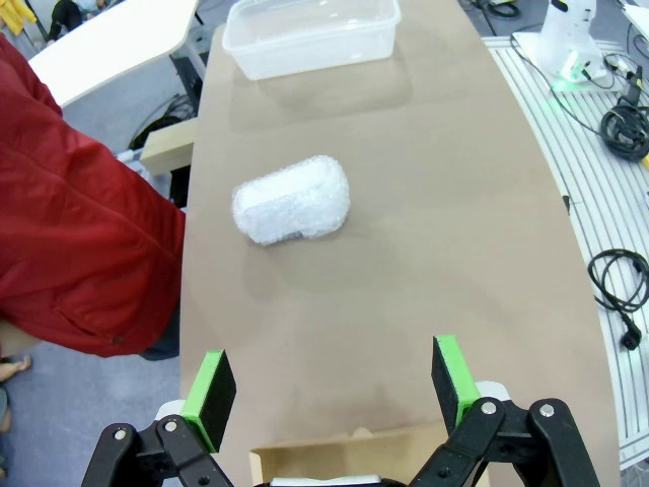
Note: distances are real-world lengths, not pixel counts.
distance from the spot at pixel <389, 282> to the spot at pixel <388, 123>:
27.3cm
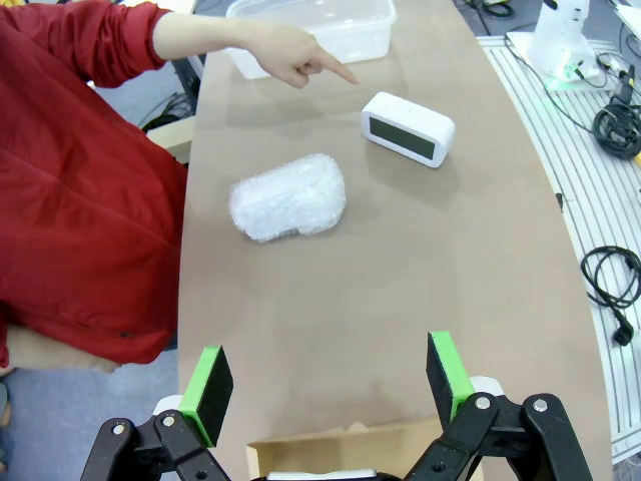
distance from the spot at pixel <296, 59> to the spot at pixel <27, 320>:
56.9cm
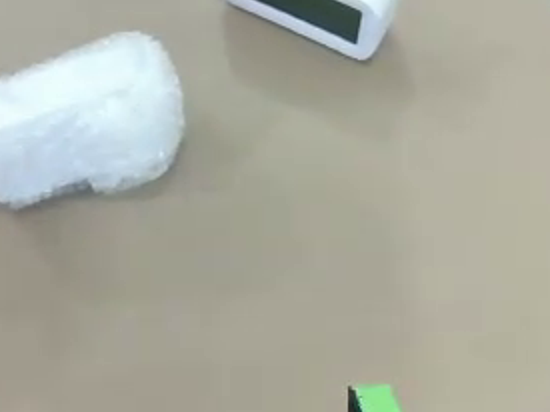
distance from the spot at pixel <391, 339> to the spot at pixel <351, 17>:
22.9cm
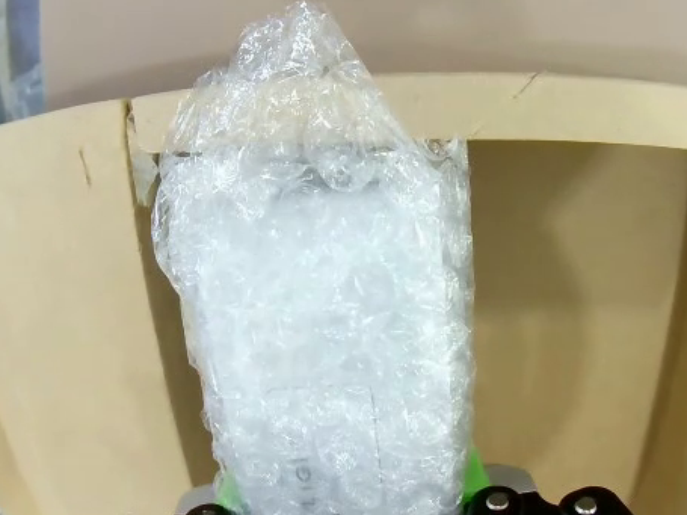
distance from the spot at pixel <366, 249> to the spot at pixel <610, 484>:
22.9cm
